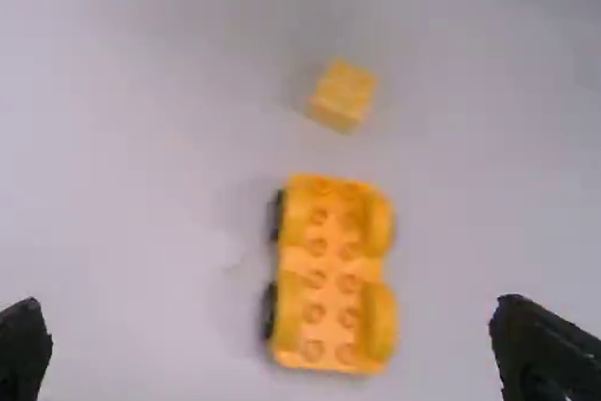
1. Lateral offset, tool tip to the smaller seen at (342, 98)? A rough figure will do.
Right: 0.04 metres.
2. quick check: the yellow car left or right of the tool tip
Right.
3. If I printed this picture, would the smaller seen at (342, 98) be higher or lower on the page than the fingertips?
Higher.
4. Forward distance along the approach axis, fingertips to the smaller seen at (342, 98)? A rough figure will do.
0.19 metres.
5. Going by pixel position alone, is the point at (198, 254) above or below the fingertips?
Above.
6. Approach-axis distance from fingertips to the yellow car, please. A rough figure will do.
0.09 metres.
